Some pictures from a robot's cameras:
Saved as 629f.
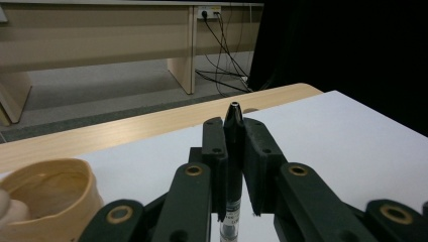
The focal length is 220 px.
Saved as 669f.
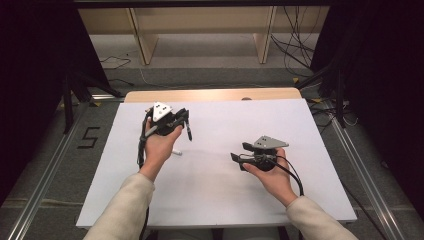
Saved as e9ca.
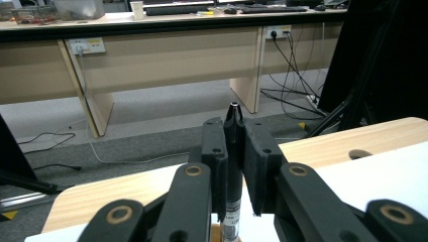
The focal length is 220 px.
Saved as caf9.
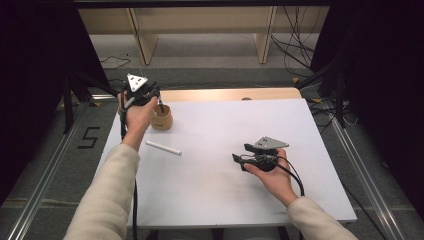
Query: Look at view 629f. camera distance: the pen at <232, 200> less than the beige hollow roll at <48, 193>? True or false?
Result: true
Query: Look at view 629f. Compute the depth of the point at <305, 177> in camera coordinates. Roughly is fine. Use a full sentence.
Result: The point at <305, 177> has a depth from the camera of 67 millimetres.
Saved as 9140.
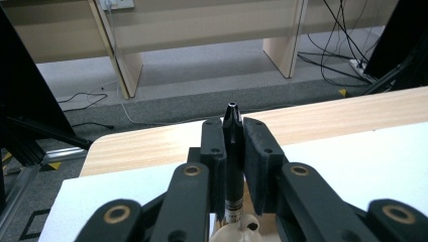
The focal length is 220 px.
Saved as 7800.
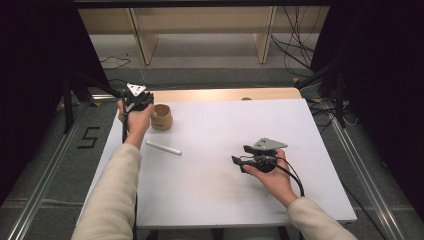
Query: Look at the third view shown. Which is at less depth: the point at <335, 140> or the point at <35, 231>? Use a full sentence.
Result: Of the two, the point at <335, 140> and the point at <35, 231>, the one nearest the camera is the point at <335, 140>.
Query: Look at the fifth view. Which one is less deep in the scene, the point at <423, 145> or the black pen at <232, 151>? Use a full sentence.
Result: Of the point at <423, 145> and the black pen at <232, 151>, the shallower in depth is the black pen at <232, 151>.
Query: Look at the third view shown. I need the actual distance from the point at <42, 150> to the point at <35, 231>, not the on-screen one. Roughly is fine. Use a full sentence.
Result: From the point at <42, 150> to the point at <35, 231> it is 622 millimetres.
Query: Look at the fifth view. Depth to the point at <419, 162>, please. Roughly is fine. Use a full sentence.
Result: Along the camera's viewing axis, the point at <419, 162> is 251 millimetres out.
